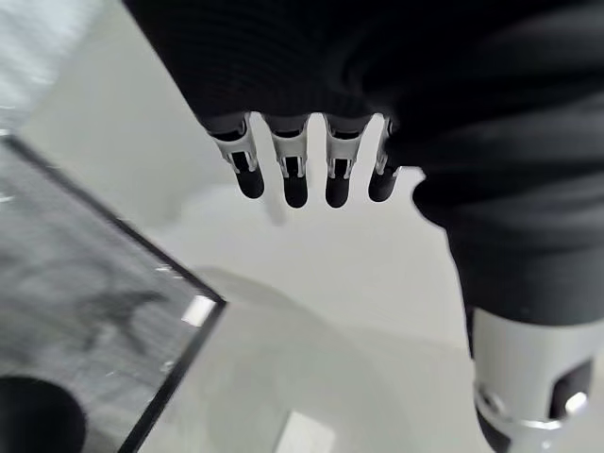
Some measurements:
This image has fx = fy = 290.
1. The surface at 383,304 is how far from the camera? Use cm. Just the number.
60.0
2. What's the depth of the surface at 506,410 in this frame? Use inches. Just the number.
4.4
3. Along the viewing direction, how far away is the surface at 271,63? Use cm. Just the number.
8.8
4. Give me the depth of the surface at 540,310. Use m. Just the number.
0.089
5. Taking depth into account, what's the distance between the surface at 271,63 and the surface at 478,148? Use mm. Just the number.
63
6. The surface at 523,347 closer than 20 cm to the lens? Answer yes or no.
Yes.
